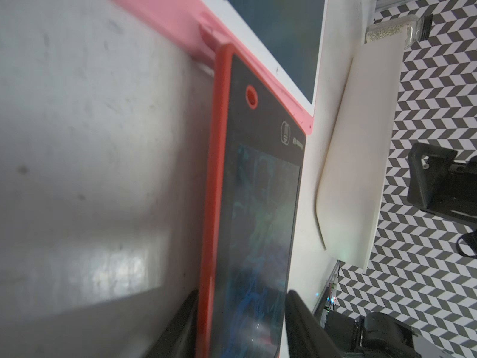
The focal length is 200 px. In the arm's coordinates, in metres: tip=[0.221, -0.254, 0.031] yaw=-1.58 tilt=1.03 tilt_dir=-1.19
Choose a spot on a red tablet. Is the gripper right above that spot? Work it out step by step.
Red tablet: at (258, 137)
Spot straight below the gripper: (229, 302)
Error right in the image ≈ 0.005 m
Error up in the image ≈ 0.072 m
Image right, in the arm's axes = (cos(yaw), sin(yaw)) = (cos(-1.58), sin(-1.58)) = (-0.009, -1.000)
Image up, in the arm's axes = (-sin(yaw), cos(yaw)) = (1.000, -0.009)
Move = error right × image right + error up × image up = 0.005 × (-0.009, -1.000) + 0.072 × (1.000, -0.009) = (0.072, -0.006) m
Target = tip + move = (0.221, -0.254) + (0.072, -0.006) = (0.293, -0.260) m
Distance to move = √(0.072² + (-0.006)²) = 0.072 m
Lined up (within 0.02 m)? 0.072 ≥ 0.02, so no
